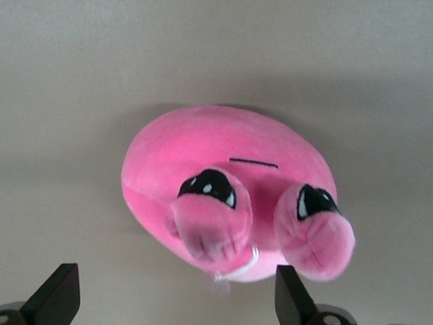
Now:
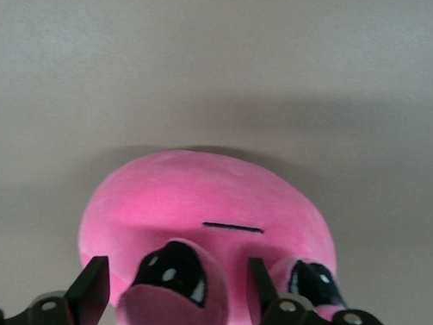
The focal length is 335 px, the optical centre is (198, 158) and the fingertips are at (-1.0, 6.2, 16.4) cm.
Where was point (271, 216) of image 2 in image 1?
[284, 156]
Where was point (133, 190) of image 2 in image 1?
[171, 134]
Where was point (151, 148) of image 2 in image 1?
[179, 106]
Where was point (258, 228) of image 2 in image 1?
[274, 164]
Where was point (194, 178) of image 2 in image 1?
[222, 125]
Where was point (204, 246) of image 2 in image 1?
[232, 173]
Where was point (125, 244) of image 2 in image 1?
[165, 176]
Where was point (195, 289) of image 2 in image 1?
[228, 197]
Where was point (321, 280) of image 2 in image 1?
[323, 197]
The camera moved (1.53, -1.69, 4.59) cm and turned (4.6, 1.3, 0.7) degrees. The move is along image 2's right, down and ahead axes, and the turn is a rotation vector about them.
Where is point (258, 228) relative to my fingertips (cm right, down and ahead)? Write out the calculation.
Same point in image 1: (274, 164)
Lens distortion: small
Without the rotation = (274, 164) rotated by (-4.6, -1.3, -0.7) degrees = (267, 190)
Disparity in y = 190 - 228 = -38 px
Pixels from centre = 190 - 158 = 32 px
Depth = (focal length * move down - pixels from centre * move ahead) / disparity = (335 * (-1.69) - 32 * 4.59) / (-38) = (-566.15 - 146.88) / (-38) = -713.03 / (-38) = 18.8 cm
Right of the camera = (x - centre x) * depth / focal length = (258 - 198) * 18.8 / 335 = 3.4 cm
Down from the camera = (y - centre y) * depth / focal length = (228 - 158) * 18.8 / 335 = 3.9 cm
From the fingertips = (right, down, depth) - fingertips = (3.4, 3.9, 18.8) - (-1.0, 6.2, 16.4) = (4.4, -2.3, 2.4) cm
Would closing now pinch that exact spot? no
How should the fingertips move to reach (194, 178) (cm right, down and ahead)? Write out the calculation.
Same point in image 1: (222, 125)
Lens distortion: small
Without the rotation = (222, 125) rotated by (-4.6, -1.3, -0.7) degrees = (214, 152)
Disparity in y = 152 - 178 = -26 px
Pixels from centre = 152 - 158 = -6 px
Depth = (focal length * move down - pixels from centre * move ahead) / disparity = (335 * (-1.69) - (-6) * 4.59) / (-26) = (-566.15 - (-27.54)) / (-26) = -538.61 / (-26) = 20.7 cm
Right of the camera = (x - centre x) * depth / focal length = (194 - 198) * 20.7 / 335 = -0.2 cm
Down from the camera = (y - centre y) * depth / focal length = (178 - 158) * 20.7 / 335 = 1.2 cm
From the fingertips = (right, down, depth) - fingertips = (-0.2, 1.2, 20.7) - (-1.0, 6.2, 16.4) = (0.8, -5.0, 4.3) cm
Would closing now pinch that exact spot? no
